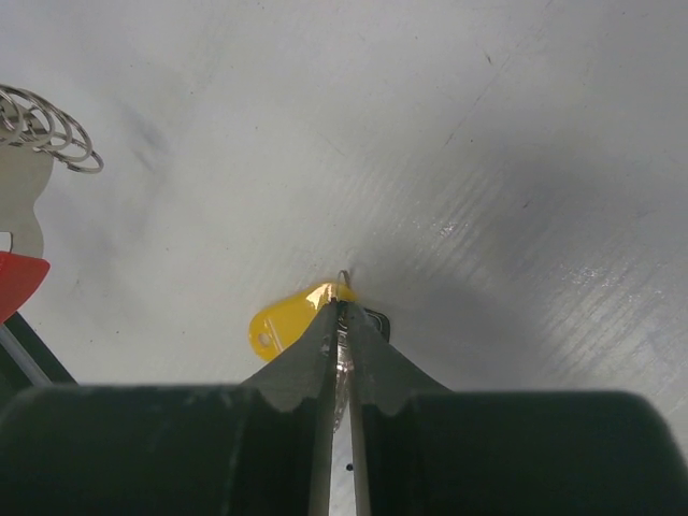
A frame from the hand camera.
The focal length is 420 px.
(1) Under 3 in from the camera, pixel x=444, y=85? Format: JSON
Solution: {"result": false}
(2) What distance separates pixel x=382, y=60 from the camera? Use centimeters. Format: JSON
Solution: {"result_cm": 15.2}
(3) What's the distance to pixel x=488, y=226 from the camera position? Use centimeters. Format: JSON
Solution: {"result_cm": 14.0}
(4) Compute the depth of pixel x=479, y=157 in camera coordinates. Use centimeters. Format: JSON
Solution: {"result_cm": 14.0}
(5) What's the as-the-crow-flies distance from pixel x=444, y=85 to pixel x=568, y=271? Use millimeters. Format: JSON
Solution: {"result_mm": 74}
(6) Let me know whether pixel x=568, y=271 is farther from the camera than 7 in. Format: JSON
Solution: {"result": false}
